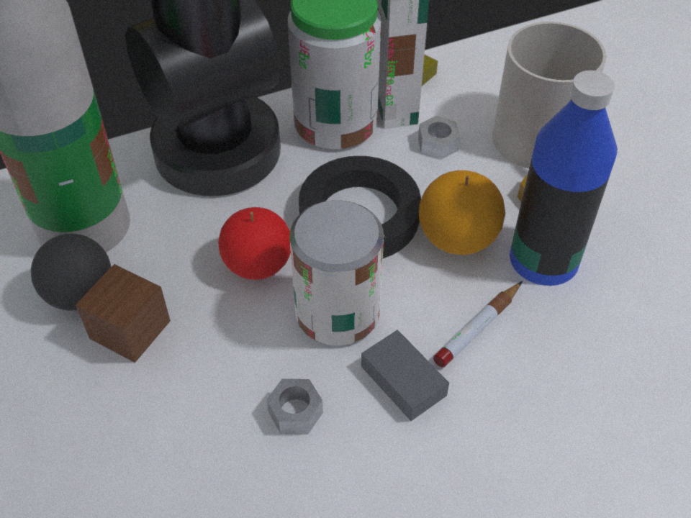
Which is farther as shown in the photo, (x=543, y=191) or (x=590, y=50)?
(x=590, y=50)

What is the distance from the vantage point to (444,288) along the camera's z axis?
77.4 centimetres

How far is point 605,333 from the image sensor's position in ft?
2.439

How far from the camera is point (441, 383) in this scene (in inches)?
27.09

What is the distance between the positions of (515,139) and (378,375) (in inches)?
11.77

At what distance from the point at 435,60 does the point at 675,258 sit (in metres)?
0.339

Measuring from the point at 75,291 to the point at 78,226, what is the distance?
7.2 centimetres

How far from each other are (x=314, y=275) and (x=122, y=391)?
19.2cm

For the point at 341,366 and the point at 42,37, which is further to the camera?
the point at 341,366

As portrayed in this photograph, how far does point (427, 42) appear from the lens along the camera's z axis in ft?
6.484

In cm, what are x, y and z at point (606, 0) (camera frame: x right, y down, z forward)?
(32.0, -31.7, 105.4)

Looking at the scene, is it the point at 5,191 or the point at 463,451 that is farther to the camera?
the point at 5,191

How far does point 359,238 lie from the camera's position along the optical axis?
667mm

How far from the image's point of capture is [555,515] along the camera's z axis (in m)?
0.640

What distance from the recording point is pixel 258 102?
2.892 feet

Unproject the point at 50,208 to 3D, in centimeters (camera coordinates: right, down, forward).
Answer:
(-25.4, -4.3, 74.0)

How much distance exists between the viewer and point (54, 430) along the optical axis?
2.246 feet

